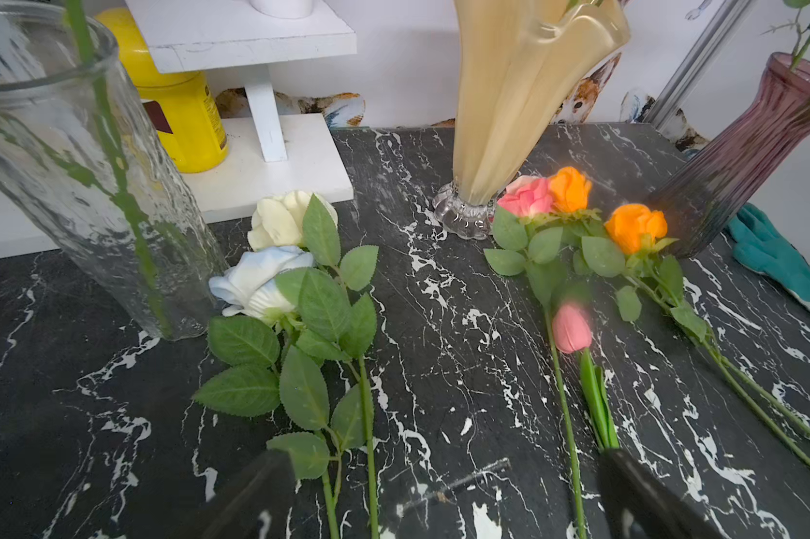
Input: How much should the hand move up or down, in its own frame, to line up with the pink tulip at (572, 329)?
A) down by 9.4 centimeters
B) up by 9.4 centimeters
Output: A
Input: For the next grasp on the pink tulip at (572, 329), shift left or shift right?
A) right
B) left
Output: A
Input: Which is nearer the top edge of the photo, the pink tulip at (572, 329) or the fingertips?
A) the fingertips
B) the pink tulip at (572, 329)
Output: B
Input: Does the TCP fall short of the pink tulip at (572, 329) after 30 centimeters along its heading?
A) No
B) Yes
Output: A
